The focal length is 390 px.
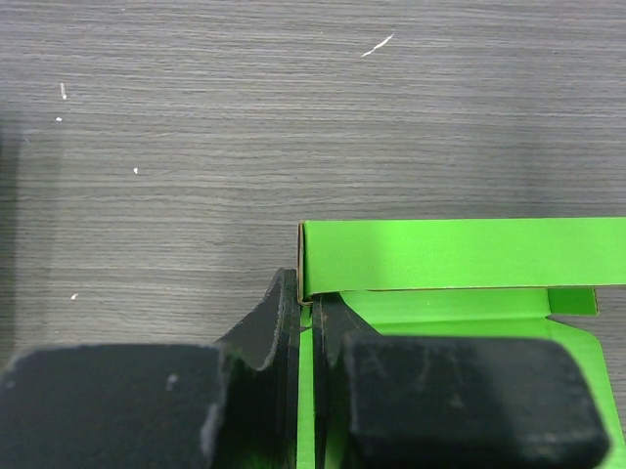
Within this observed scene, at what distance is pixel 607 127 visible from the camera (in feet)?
0.730

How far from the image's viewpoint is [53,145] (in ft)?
0.688

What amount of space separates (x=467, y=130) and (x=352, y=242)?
13.8cm

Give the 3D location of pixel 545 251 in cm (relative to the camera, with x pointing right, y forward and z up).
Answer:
(7.3, 12.0, -0.5)

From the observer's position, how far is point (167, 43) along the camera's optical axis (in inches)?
8.90

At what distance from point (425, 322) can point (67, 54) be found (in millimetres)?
253

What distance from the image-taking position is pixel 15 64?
0.722ft

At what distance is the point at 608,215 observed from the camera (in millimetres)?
210

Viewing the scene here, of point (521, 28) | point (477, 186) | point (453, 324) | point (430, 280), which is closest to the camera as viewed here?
point (430, 280)

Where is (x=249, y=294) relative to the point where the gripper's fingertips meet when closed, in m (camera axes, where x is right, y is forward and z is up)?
(-0.029, 0.045, -0.011)

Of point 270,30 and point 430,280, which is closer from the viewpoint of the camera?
point 430,280

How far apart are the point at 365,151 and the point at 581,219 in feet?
0.379

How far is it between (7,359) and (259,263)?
13.0 centimetres

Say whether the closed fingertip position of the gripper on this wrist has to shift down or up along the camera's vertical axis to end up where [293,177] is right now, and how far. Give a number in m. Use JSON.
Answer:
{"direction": "up", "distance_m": 0.051}

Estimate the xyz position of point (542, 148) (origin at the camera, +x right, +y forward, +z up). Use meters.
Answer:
(0.131, 0.218, 0.051)

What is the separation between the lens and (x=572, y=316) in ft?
0.647

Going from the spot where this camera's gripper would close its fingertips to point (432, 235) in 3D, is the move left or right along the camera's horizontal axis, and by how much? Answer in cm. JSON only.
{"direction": "right", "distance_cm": 4.1}

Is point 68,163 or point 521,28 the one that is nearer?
point 68,163

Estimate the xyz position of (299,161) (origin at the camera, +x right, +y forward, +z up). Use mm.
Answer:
(-8, 212, 41)

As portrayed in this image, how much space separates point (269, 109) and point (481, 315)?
159mm

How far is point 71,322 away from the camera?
18.9cm

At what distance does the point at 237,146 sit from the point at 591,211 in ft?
0.655

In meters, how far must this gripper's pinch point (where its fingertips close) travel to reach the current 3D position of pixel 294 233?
0.057

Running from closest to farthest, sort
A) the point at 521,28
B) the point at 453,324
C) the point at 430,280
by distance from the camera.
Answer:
the point at 430,280 < the point at 453,324 < the point at 521,28

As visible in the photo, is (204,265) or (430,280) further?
(204,265)

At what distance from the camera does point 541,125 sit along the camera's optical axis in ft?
0.727

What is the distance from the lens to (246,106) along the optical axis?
0.218 m
